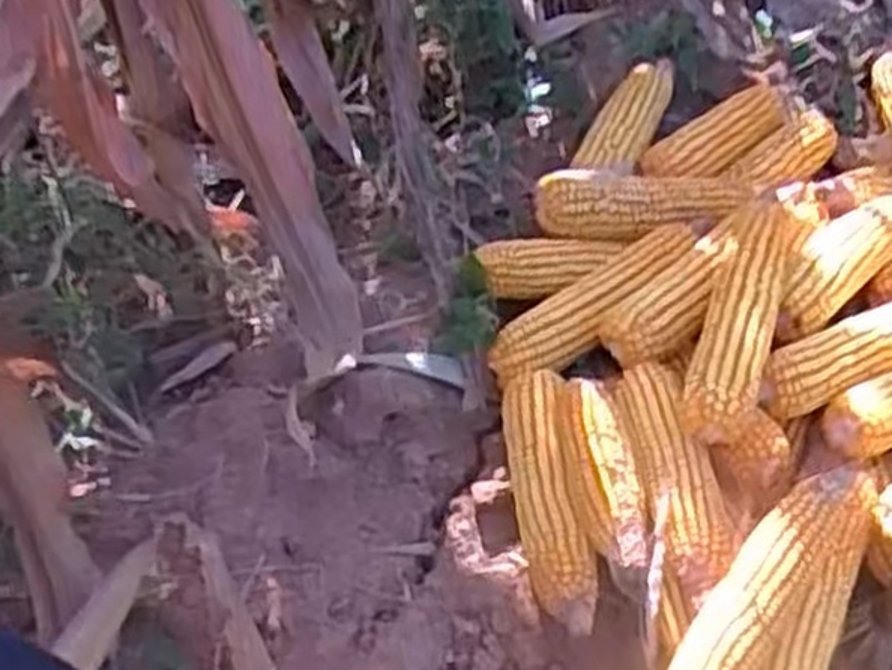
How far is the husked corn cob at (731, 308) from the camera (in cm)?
86.5
